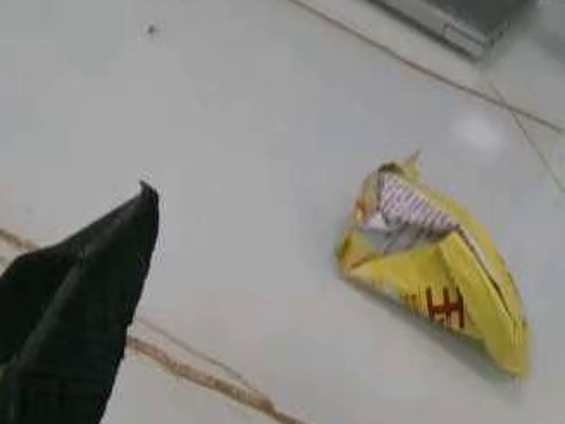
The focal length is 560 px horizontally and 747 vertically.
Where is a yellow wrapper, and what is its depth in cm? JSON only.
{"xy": [410, 247], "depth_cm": 26.3}
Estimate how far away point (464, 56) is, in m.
0.48
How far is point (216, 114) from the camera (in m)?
0.34
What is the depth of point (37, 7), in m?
0.38
